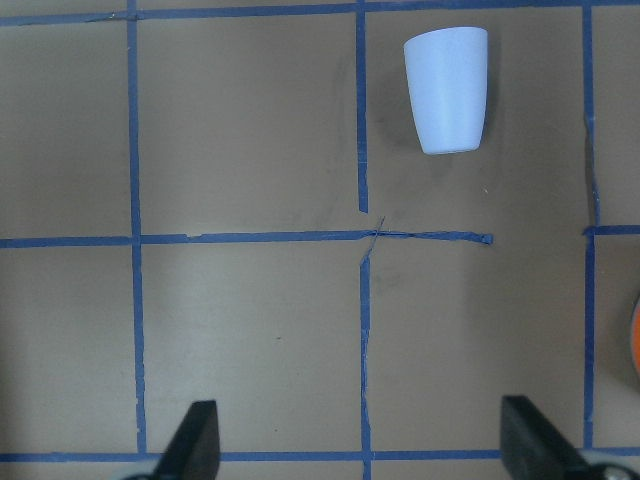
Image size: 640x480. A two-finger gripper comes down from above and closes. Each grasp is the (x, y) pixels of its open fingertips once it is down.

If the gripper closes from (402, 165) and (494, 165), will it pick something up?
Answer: No

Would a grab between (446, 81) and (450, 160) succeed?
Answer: No

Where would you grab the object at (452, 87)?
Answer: [[399, 100], [494, 94]]

